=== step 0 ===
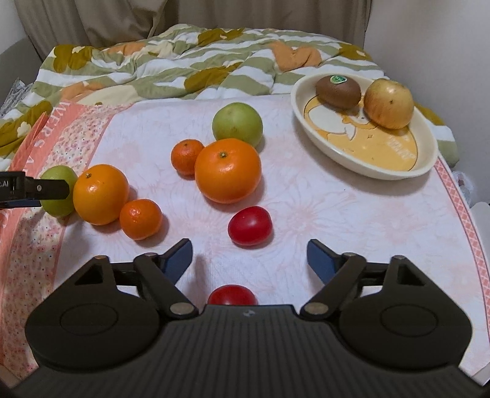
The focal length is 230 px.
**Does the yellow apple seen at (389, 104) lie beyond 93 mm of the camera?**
yes

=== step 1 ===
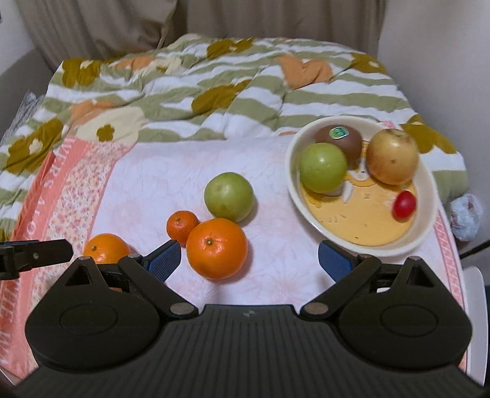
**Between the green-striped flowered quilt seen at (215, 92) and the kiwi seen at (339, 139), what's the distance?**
The distance is about 538 mm.

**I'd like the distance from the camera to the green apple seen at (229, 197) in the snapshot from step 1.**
224 mm.

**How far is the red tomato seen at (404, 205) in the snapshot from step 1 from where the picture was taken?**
217 mm, roughly.

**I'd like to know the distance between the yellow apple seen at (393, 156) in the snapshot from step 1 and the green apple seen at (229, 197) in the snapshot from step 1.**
About 189 mm, straight-line.

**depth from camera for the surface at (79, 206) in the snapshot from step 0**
Looks like 166 mm.

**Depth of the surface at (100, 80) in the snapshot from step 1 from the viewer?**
Maybe 757 mm.

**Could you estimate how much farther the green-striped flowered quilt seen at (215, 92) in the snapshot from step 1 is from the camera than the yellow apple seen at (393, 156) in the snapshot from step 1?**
458 mm farther.

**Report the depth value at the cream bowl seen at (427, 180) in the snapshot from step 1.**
Maybe 229 mm.

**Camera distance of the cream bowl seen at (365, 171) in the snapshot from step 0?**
Estimated at 199 mm.

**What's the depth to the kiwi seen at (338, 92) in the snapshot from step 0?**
It's about 257 mm away.

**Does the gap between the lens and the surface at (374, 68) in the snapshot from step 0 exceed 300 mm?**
yes

